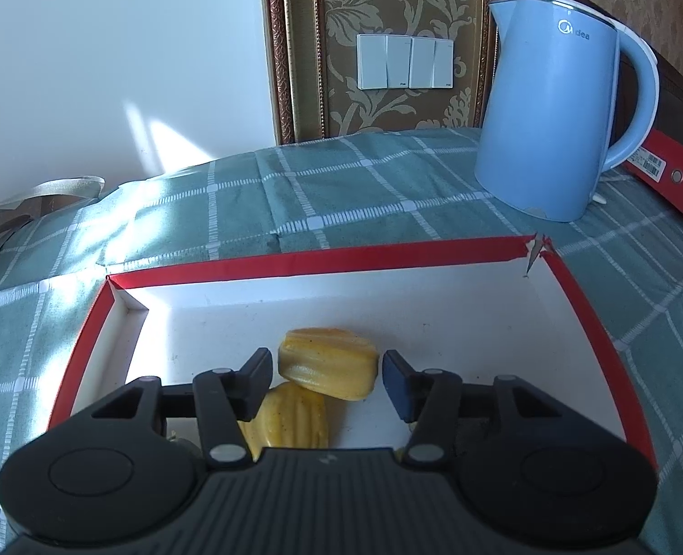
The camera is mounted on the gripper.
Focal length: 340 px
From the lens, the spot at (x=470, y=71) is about 49.1 centimetres away.
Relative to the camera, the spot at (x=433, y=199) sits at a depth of 32.0 centimetres.
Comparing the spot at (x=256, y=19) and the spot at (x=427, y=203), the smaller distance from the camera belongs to the spot at (x=427, y=203).
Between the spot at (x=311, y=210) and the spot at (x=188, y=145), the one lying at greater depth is the spot at (x=188, y=145).
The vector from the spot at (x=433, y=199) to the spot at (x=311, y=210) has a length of 12.0 centimetres.
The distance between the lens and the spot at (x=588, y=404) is 15.7 centimetres.
